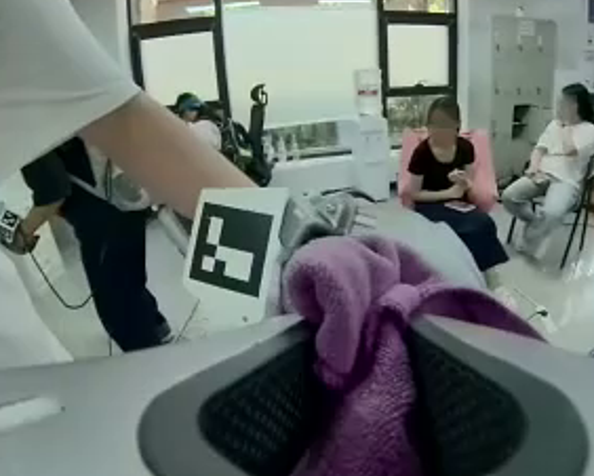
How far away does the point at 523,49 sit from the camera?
236.5 cm

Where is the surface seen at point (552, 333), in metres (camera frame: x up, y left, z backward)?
(-0.582, -1.296, -1.369)

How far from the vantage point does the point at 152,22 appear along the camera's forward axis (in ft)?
9.357

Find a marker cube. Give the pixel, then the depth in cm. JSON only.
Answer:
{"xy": [236, 245], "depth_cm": 20.1}

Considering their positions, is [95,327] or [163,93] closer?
[95,327]

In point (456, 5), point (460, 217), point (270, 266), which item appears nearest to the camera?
point (270, 266)

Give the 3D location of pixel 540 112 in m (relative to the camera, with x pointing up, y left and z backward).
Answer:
(1.296, -2.669, -2.676)

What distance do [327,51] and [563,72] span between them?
304.2 cm

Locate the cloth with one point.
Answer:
(365, 306)

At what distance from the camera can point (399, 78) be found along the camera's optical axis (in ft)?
10.547

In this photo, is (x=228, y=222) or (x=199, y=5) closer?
(x=228, y=222)

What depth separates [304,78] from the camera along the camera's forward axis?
10.506 feet

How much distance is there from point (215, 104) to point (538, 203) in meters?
3.169

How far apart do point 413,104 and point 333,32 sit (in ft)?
4.181

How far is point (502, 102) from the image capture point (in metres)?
2.639

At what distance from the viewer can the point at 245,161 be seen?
2658 millimetres

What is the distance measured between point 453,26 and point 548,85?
4.352 feet

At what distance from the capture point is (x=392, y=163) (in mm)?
3258

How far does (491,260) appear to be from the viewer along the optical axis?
4.915 ft
